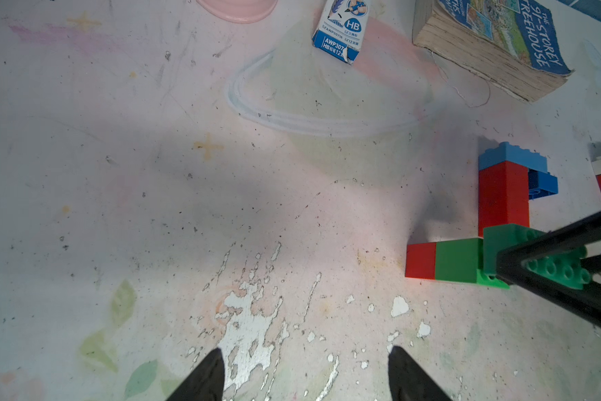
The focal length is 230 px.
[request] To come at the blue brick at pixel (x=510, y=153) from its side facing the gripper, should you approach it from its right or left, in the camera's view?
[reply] left
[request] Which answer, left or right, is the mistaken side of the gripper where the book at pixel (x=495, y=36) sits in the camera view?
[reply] left
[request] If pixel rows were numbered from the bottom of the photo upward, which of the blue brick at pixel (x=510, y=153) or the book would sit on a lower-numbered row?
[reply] the blue brick
